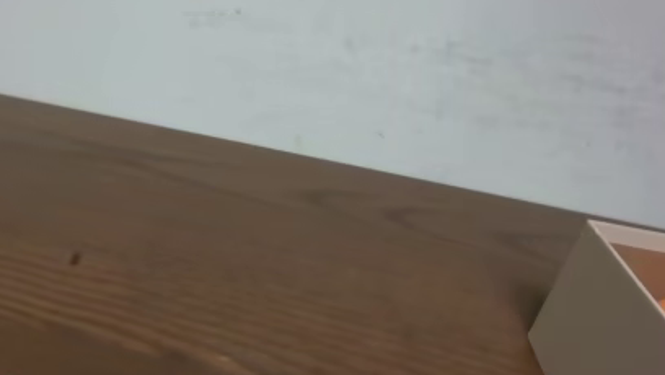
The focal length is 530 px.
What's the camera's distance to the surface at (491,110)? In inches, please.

approx. 23.4 in

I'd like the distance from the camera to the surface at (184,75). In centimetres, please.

approx. 59.5 cm

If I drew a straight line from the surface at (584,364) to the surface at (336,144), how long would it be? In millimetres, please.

approx. 363 mm

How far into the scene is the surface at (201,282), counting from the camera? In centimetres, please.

approx. 37.7 cm

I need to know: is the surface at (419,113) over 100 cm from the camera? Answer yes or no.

no

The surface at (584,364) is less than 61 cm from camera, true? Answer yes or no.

yes

